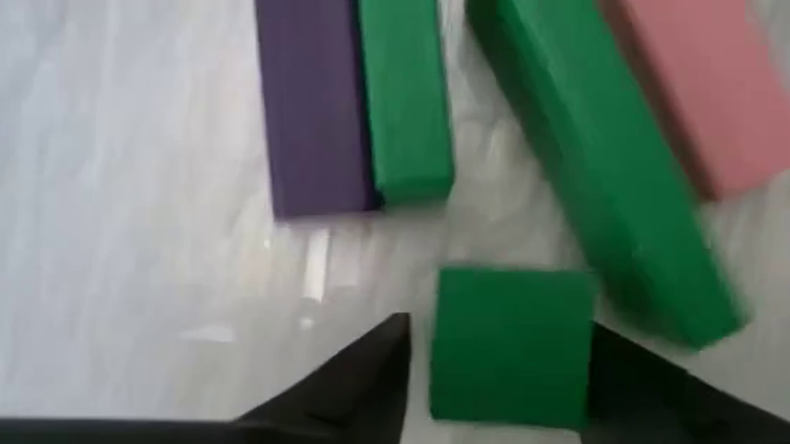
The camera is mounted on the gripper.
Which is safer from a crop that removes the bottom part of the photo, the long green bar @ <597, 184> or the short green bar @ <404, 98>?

the short green bar

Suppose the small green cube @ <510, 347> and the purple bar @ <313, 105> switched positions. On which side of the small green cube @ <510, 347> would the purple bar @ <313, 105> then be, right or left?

right

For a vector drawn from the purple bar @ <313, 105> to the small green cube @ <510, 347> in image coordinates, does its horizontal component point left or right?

right

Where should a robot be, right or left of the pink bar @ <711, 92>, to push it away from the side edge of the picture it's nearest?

right

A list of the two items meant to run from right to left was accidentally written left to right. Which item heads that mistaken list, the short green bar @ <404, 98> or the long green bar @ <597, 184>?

the short green bar

